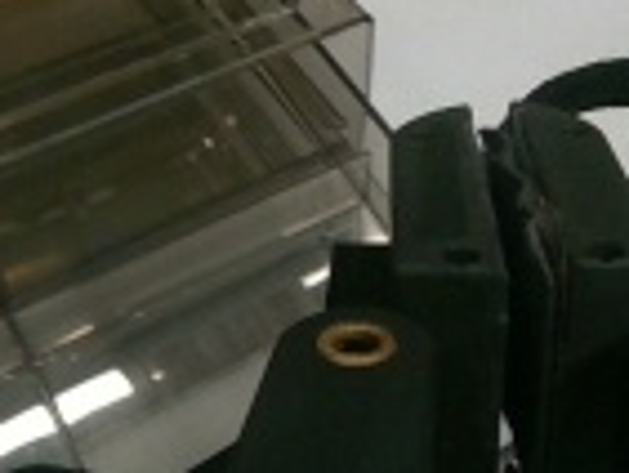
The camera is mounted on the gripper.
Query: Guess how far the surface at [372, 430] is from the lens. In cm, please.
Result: 6.5 centimetres
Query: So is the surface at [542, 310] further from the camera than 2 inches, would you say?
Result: yes
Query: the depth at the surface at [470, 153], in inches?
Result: 3.8 inches
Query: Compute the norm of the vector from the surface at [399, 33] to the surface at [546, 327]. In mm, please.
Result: 270 millimetres
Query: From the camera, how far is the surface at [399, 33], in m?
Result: 0.337 metres
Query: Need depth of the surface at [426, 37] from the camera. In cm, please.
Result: 33.6 centimetres
